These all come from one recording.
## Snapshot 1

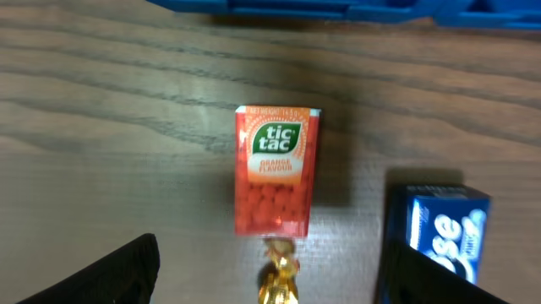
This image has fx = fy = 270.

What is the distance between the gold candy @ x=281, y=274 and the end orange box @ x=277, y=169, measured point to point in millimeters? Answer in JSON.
{"answer_mm": 62}
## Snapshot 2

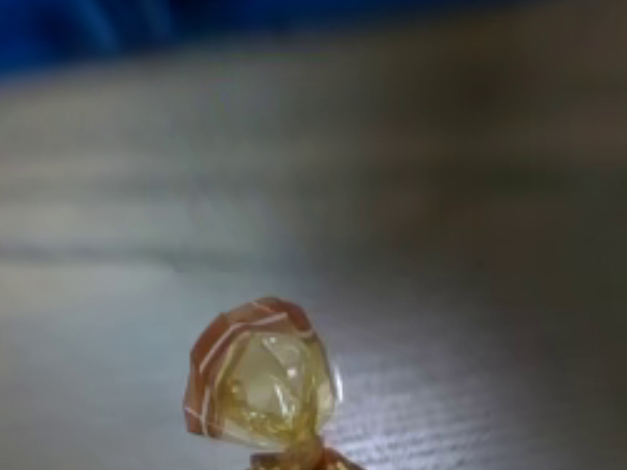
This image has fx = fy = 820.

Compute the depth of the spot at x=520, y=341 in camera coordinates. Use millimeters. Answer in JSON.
{"answer_mm": 218}
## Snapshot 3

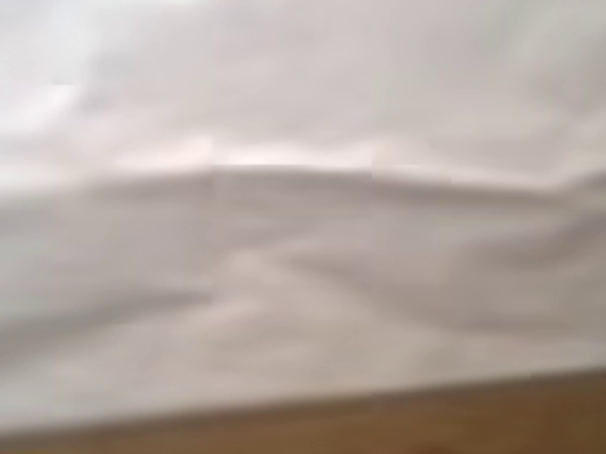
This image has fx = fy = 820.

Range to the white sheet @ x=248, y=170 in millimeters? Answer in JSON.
{"answer_mm": 563}
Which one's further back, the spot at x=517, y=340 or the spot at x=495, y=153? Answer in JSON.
{"answer": "spot at x=517, y=340"}
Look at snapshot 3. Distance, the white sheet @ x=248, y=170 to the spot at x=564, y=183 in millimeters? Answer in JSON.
{"answer_mm": 239}
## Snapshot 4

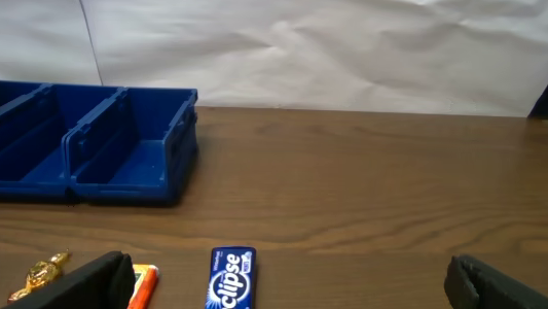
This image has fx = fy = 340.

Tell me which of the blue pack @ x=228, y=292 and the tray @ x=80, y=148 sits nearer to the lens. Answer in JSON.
{"answer": "blue pack"}
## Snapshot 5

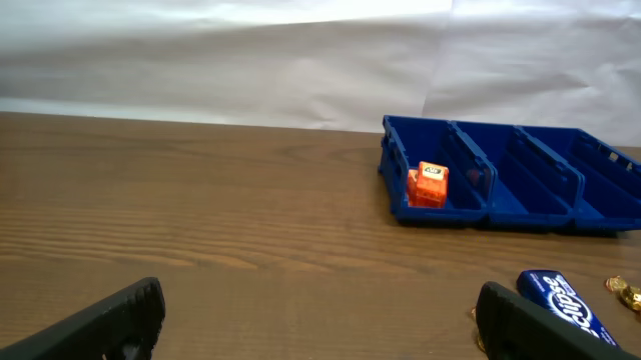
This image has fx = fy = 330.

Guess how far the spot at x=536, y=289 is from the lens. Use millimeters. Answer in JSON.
{"answer_mm": 292}
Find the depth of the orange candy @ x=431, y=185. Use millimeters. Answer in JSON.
{"answer_mm": 390}
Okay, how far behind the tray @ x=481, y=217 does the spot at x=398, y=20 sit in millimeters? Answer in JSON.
{"answer_mm": 136}
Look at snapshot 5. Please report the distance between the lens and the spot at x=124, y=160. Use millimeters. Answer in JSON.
{"answer_mm": 485}
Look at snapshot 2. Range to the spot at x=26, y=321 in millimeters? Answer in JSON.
{"answer_mm": 227}
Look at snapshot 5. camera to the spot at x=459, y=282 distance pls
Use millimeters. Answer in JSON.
{"answer_mm": 327}
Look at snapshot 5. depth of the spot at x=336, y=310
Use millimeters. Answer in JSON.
{"answer_mm": 290}
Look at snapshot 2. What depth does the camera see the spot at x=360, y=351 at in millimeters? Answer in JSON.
{"answer_mm": 221}
